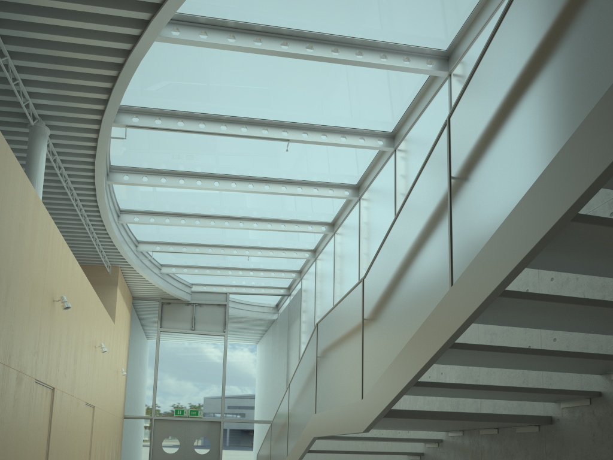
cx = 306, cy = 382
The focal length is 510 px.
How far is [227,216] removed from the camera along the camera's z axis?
1063 cm

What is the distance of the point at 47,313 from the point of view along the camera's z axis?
649 centimetres

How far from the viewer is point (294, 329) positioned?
1492 cm

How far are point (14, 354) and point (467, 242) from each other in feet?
15.8

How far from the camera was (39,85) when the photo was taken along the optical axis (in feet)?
19.0

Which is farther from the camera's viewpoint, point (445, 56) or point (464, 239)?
point (445, 56)

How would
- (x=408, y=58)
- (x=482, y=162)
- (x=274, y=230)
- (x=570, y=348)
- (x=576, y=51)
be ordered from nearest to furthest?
1. (x=576, y=51)
2. (x=482, y=162)
3. (x=570, y=348)
4. (x=408, y=58)
5. (x=274, y=230)

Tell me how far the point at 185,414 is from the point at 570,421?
1236 cm

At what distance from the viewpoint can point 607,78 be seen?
171 cm

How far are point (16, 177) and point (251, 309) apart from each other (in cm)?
1076

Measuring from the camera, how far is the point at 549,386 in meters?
4.17

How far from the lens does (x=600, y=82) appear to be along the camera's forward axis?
1741 millimetres

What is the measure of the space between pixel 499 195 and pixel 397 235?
3.92 feet

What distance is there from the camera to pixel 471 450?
17.3 ft

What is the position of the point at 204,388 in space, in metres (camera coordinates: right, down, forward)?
(-3.05, 0.18, 15.20)

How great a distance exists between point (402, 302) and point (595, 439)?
176 cm

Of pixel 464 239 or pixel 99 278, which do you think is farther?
pixel 99 278

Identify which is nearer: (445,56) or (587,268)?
(587,268)

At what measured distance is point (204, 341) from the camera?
15.4m

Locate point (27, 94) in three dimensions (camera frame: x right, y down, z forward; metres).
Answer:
(-3.22, -3.32, 5.88)

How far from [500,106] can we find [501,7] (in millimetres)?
4023

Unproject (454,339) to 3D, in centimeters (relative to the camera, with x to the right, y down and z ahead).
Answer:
(77, -22, 266)

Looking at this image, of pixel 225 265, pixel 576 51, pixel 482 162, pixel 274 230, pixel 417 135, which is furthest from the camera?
pixel 225 265
